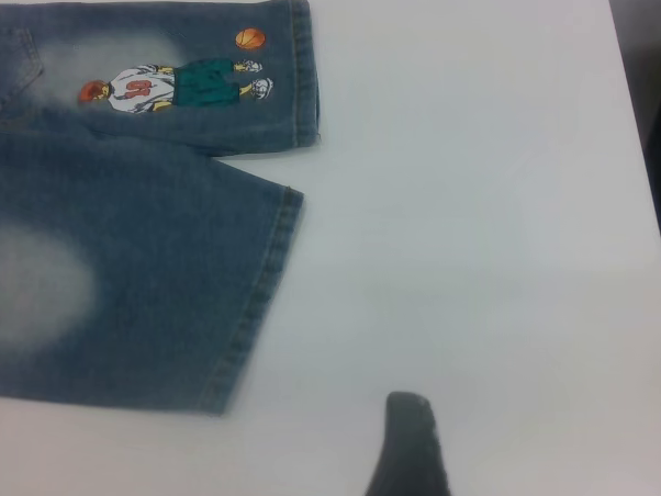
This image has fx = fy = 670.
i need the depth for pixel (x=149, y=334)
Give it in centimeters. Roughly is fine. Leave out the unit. 46
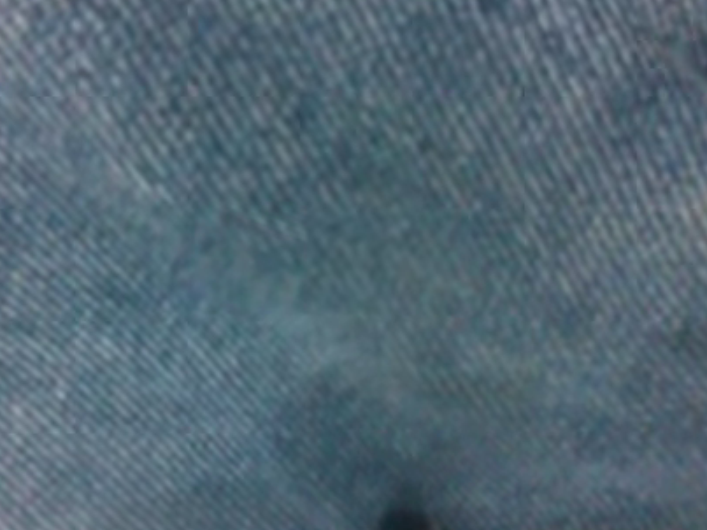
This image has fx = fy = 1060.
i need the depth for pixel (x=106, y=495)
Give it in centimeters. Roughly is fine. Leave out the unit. 12
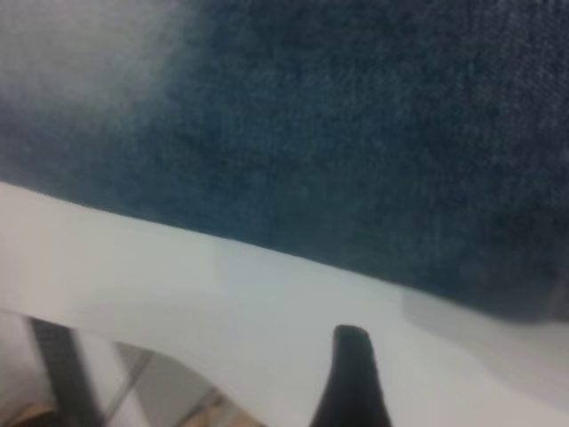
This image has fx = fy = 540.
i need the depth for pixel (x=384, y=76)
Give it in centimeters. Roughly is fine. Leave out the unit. 14
